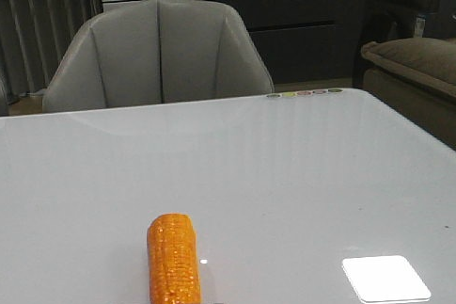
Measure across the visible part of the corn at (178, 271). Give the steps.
True span: about 3.8 cm
Edge pixels: (150, 274), (198, 269)
Span in the image = sqrt((198 - 150)^2 + (274 - 269)^2) = 48 px
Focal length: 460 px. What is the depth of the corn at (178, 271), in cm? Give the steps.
Depth = focal length * true span / span in the image = 460 * 3.8 / 48 = 36.4 cm
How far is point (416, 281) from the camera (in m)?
0.383
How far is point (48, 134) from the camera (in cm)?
78.3
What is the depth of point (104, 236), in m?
0.482
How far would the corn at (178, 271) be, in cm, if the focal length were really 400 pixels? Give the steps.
Depth = focal length * true span / span in the image = 400 * 3.8 / 48 = 31.7 cm
